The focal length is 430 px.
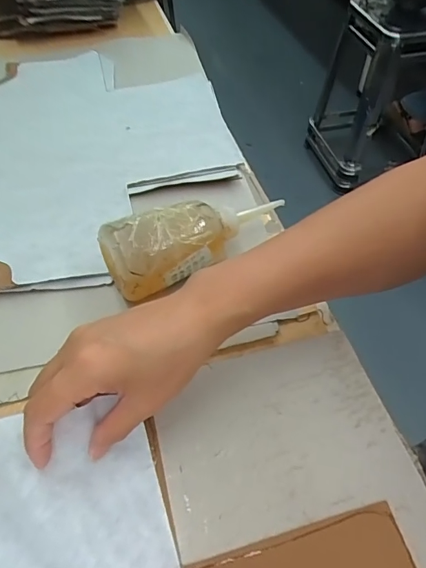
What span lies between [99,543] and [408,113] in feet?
4.866

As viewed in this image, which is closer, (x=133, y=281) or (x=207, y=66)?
(x=133, y=281)

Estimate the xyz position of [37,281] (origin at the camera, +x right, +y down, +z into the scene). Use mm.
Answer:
(-153, -3, 374)

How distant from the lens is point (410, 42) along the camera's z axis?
1119 mm

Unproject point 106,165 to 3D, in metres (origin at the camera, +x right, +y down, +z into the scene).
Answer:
(-0.117, -0.130, 0.473)

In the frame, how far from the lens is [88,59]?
1.936 ft

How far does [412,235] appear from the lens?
0.927ft

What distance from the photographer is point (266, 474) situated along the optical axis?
28.4 cm

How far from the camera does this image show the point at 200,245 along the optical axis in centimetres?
34.8

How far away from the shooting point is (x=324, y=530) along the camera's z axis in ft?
0.863

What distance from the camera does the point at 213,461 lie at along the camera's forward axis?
291 mm

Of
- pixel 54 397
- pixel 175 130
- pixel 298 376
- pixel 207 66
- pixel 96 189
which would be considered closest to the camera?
pixel 54 397

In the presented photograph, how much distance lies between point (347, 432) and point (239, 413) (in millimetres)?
76

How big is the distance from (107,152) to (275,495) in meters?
0.386

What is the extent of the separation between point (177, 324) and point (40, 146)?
354 millimetres

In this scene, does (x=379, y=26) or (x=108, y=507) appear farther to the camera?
(x=379, y=26)

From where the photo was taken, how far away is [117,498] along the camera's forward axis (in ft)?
0.892

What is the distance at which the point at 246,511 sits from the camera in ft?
0.893

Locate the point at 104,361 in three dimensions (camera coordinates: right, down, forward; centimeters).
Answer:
(-6.1, 4.4, 24.4)

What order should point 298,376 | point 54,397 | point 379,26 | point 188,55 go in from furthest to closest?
point 379,26 > point 188,55 > point 298,376 > point 54,397

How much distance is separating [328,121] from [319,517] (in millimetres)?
1568

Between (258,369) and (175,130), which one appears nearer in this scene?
(258,369)

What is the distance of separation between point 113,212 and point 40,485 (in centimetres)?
25.4
